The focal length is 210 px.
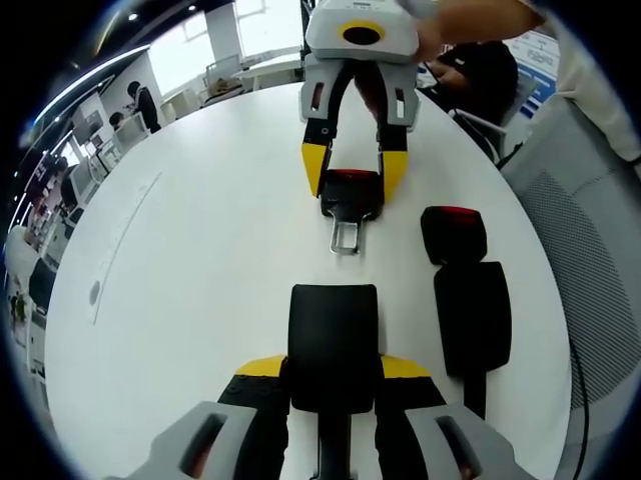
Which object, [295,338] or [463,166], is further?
[463,166]

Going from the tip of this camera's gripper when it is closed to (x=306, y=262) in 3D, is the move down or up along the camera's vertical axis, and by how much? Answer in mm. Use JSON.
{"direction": "up", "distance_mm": 51}

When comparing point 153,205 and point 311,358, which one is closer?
point 311,358

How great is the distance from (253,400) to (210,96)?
9.291 ft

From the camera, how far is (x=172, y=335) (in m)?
0.136

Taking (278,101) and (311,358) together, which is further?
(278,101)

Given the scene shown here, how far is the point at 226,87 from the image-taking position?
1652 millimetres

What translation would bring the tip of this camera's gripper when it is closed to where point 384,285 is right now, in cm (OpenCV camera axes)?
(3.6, -3.5, 3.5)

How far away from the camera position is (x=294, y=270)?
0.531 ft

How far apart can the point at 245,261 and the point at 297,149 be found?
0.169m

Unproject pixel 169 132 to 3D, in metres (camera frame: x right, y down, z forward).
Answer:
(-0.490, -0.371, 0.429)

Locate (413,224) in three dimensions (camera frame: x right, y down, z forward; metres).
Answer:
(0.074, -0.026, 0.177)

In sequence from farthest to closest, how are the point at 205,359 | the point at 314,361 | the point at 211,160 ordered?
the point at 211,160
the point at 205,359
the point at 314,361

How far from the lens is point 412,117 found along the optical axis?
0.138 m

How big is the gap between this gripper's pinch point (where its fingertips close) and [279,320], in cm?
4.8

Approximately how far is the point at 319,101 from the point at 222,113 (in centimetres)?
43.3

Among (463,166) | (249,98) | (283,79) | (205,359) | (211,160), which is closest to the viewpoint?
(205,359)

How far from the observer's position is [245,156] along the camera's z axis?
25.8 cm

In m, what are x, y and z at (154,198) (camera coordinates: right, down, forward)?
(-0.277, -0.087, 0.242)

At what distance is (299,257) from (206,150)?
0.958ft

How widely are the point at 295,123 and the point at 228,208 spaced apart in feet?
0.655

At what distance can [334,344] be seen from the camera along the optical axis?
9.6 centimetres

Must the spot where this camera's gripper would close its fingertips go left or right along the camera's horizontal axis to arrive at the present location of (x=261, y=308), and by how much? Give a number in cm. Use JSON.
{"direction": "left", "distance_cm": 5.3}

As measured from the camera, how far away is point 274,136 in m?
0.281

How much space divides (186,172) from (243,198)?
0.527 ft

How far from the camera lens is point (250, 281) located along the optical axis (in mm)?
159

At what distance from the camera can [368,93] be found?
15.7 centimetres
